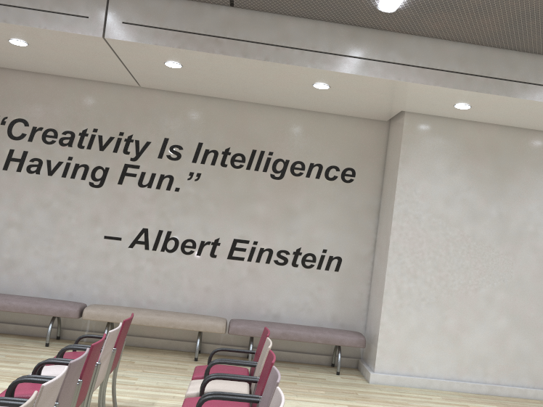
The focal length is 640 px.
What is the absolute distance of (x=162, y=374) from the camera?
24.3 ft

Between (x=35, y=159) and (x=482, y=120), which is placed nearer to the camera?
(x=482, y=120)

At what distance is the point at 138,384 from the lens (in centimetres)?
688

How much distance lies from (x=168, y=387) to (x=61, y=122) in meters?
4.04

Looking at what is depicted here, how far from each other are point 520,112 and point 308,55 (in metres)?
2.67

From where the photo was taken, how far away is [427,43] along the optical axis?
6711mm

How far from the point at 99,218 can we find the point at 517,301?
224 inches

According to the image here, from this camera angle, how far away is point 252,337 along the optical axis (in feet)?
27.8

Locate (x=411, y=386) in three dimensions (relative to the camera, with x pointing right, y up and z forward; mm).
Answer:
(1783, -2336, 8076)

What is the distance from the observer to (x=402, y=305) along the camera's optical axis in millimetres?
8164

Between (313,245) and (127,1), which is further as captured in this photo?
(313,245)

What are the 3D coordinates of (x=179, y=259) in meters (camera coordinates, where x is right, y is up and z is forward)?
(-1.25, -0.77, 8.90)

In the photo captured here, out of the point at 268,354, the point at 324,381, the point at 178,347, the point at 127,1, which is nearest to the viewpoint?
the point at 268,354

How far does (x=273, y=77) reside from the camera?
287 inches

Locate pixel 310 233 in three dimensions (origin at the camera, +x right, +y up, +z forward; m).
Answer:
(0.55, -0.42, 8.99)

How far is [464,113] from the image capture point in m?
7.85

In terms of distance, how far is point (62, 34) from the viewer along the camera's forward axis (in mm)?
6660

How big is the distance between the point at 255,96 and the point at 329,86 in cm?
142

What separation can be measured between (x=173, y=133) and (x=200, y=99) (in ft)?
1.99

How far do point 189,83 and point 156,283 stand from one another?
2.73 m

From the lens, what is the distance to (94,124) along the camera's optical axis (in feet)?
29.2

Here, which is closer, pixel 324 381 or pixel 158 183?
pixel 324 381

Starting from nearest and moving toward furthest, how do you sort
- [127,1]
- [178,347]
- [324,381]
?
1. [127,1]
2. [324,381]
3. [178,347]
